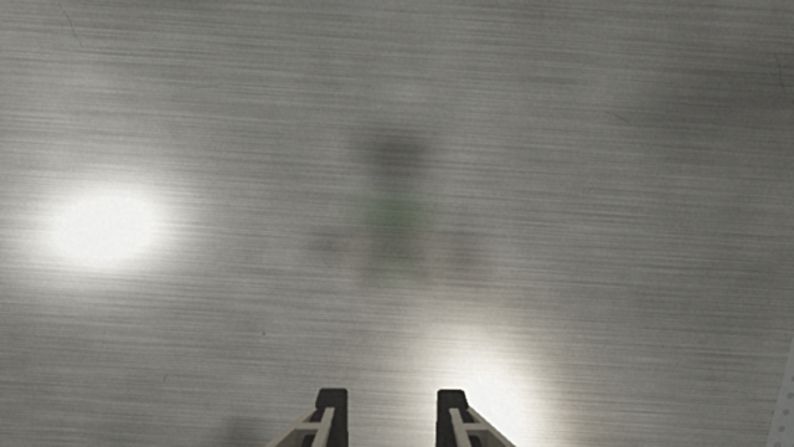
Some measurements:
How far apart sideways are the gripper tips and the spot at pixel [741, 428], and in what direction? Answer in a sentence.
The side offset from the fingertips to the spot at pixel [741, 428] works out to 6.0 inches right.
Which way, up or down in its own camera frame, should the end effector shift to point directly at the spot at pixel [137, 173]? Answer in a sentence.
Aiming the end effector at the spot at pixel [137, 173] requires, in the camera image, a move up.
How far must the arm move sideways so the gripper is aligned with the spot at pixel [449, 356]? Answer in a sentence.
The TCP must translate sideways to align with the spot at pixel [449, 356], by 0.9 inches right.
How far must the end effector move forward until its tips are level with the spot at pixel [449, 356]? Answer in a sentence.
The remaining forward travel before the fingers are even with the spot at pixel [449, 356] is 2.4 inches.
